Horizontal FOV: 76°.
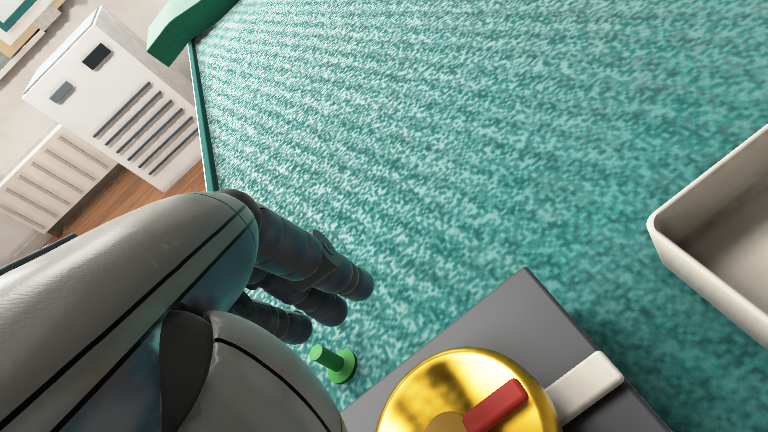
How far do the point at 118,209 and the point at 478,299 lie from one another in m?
3.572

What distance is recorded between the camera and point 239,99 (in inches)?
27.32

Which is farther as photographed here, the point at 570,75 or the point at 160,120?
the point at 160,120

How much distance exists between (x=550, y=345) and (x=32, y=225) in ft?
14.161

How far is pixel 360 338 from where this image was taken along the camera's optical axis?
327mm

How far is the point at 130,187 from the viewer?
3450 mm

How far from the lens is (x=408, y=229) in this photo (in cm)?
35.7

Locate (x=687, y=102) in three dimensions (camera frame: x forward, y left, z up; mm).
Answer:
(282, -173, 65)

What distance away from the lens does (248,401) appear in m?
0.077

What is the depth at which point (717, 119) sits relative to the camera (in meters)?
0.266

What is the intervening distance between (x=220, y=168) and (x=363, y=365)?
377 millimetres

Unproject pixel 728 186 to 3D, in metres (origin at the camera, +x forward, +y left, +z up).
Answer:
(0.225, -0.157, 0.013)

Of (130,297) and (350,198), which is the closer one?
(130,297)

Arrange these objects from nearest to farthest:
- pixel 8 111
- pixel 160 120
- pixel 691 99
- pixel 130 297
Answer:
pixel 130 297
pixel 691 99
pixel 160 120
pixel 8 111

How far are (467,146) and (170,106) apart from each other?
9.012ft

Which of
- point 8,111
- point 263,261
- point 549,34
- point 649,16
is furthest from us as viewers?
point 8,111

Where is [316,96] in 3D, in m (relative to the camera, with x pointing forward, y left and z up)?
(0.559, 0.076, 0.135)

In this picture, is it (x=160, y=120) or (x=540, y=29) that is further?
(x=160, y=120)

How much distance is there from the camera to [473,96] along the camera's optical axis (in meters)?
0.397

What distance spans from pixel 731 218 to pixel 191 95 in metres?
3.054

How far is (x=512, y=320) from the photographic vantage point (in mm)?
215

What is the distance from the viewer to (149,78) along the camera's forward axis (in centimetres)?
263.4

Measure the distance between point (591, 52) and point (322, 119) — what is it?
27.3 cm
